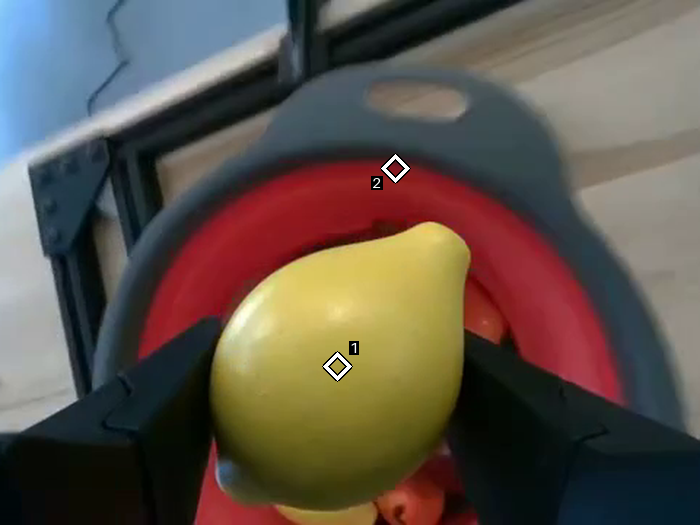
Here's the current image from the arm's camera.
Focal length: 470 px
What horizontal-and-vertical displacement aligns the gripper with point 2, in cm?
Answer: 3 centimeters to the right, 3 centimeters up
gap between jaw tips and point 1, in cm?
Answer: 4 centimeters
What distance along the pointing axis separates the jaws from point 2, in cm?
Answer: 8 centimeters
